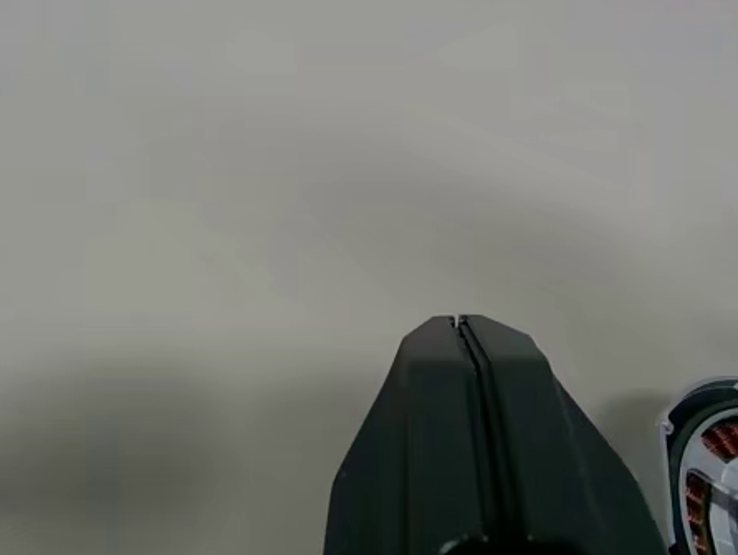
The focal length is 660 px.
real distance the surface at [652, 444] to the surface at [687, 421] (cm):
2
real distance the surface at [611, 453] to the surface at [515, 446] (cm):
1
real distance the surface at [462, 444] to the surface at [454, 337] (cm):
2
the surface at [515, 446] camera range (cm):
6
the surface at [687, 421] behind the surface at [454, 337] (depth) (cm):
8
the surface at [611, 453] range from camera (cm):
6
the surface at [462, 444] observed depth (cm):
6
